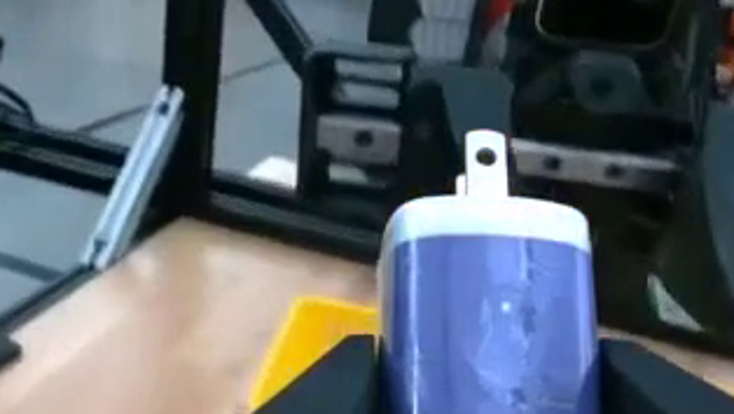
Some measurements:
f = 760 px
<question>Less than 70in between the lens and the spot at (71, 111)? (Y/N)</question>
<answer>N</answer>
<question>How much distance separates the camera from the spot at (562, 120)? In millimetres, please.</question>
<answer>238mm</answer>
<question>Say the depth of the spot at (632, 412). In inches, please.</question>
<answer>3.3in</answer>
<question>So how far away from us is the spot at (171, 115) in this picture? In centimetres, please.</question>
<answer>58.9cm</answer>
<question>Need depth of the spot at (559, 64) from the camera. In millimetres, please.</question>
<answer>242mm</answer>
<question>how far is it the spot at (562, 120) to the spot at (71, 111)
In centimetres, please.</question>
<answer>297.8cm</answer>
